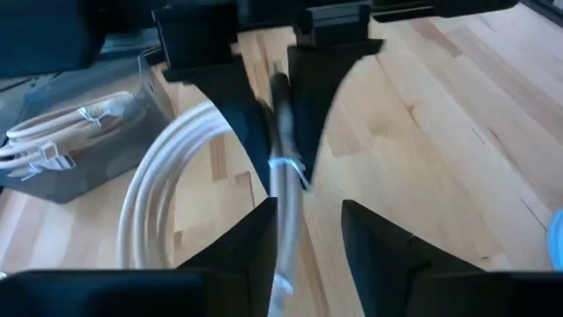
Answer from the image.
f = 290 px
Input: Which is nearer to the camera, would you say: the spot at (332, 242) or the spot at (310, 177)?
A) the spot at (332, 242) B) the spot at (310, 177)
Output: B) the spot at (310, 177)
Input: depth from camera for the spot at (27, 233)
A) 155 millimeters B) 32 millimeters C) 339 millimeters D) 71 millimeters
Output: C) 339 millimeters
Input: Find out if the spot at (30, 25) is farther than 60 millimeters from the camera
A) Yes B) No
Output: A) Yes
Input: the depth at the spot at (408, 98)?
A) 574 millimeters B) 301 millimeters C) 158 millimeters
Output: B) 301 millimeters
Input: camera to the spot at (128, 143) distance pls
A) 1507 millimeters B) 900 millimeters C) 320 millimeters D) 537 millimeters
Output: C) 320 millimeters
Input: Estimate the real-world distance between the spot at (30, 25) and the spot at (27, 233).
A) 519 millimeters B) 370 millimeters
Output: B) 370 millimeters
Input: depth from camera for the spot at (157, 101)
A) 338 millimeters B) 642 millimeters
Output: A) 338 millimeters
